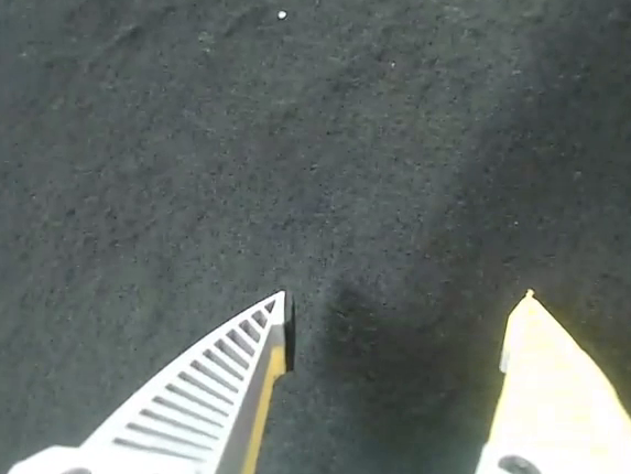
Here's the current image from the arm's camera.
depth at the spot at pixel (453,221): 5.3 inches
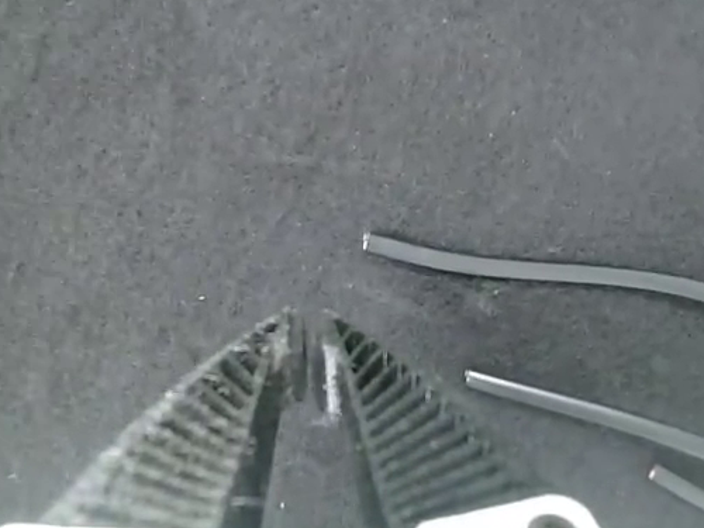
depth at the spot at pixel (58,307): 6.6 inches
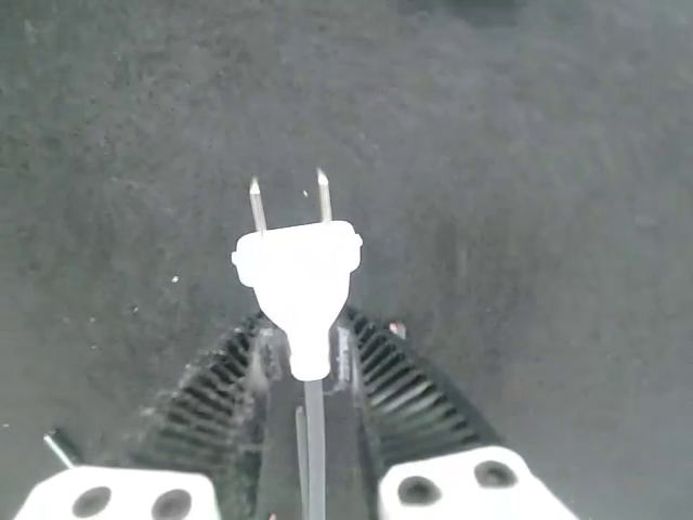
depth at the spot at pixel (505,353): 6.0 inches
